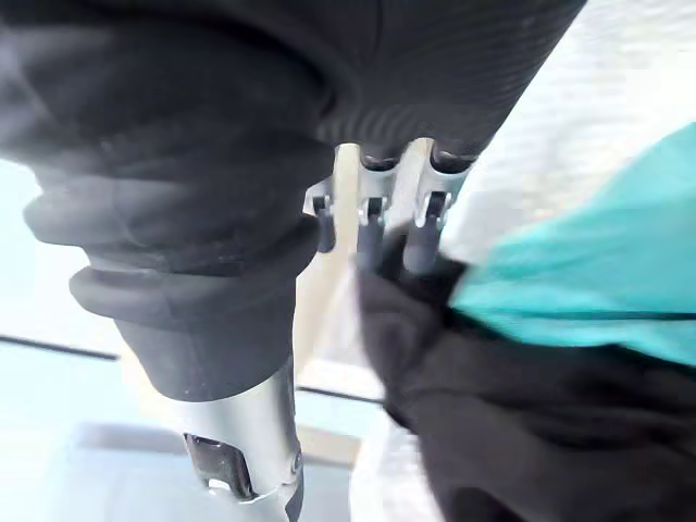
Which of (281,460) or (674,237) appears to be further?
(674,237)

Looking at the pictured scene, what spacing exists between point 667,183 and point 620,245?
0.121 feet

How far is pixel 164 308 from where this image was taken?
0.205 feet

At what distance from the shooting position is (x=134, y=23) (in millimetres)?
37

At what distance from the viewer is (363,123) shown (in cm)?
7.3

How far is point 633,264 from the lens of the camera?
18.0cm

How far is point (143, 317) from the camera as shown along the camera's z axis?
6.3 cm

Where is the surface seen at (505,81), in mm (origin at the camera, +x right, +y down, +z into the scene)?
(35, -41, 69)

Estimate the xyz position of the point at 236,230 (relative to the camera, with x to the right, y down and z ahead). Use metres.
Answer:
(-0.017, -0.007, 0.055)

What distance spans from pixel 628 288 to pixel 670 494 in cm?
9.9

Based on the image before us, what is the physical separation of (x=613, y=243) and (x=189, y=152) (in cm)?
22.5

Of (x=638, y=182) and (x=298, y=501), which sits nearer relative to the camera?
(x=298, y=501)

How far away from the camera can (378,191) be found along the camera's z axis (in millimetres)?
150

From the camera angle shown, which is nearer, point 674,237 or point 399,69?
point 399,69

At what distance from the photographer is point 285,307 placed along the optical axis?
73 millimetres

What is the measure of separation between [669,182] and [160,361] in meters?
0.236

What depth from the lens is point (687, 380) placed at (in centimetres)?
15.2
